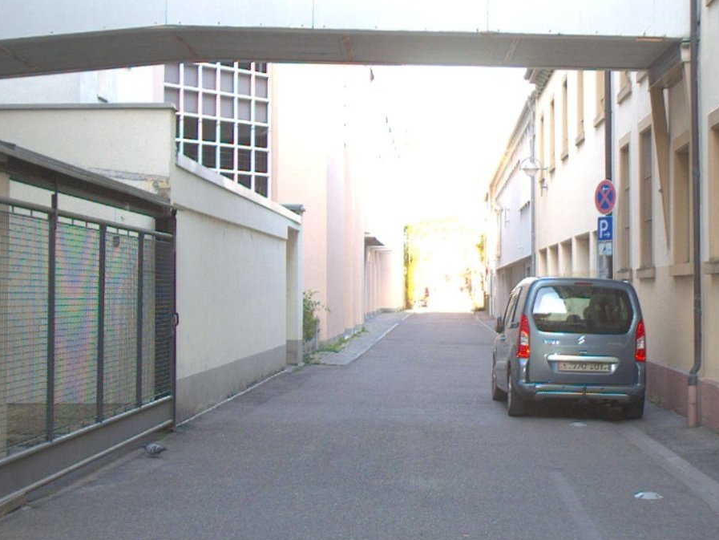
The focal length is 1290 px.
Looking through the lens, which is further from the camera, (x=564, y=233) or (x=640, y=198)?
(x=564, y=233)

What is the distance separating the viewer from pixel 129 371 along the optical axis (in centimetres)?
1448

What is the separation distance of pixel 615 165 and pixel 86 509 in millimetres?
15796

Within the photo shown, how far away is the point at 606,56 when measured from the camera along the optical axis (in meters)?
16.4

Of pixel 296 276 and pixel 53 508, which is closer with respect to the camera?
pixel 53 508

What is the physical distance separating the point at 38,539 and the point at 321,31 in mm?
8559

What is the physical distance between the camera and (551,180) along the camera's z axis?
36551 millimetres

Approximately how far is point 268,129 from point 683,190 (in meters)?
17.5

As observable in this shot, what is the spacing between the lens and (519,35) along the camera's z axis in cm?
1539

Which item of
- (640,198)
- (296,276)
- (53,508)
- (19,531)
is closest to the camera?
(19,531)

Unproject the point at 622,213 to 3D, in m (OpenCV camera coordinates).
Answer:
(4.63, -0.96, 22.49)

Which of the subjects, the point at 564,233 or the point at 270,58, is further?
the point at 564,233

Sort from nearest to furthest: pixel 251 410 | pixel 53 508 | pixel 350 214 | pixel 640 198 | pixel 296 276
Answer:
1. pixel 53 508
2. pixel 251 410
3. pixel 640 198
4. pixel 296 276
5. pixel 350 214

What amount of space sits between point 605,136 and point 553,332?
369 inches

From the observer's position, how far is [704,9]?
1521 centimetres

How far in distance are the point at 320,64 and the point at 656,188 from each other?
17.3 feet

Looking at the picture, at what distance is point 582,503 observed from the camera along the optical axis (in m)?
9.94

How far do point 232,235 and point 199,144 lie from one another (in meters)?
13.1

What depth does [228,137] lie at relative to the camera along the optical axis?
1348 inches

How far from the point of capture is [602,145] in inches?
1000

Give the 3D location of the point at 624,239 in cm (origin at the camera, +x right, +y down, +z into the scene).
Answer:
(465, -51, 2244)

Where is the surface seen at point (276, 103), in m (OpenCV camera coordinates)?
(-2.11, -4.03, 33.19)

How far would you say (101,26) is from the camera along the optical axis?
51.1 feet
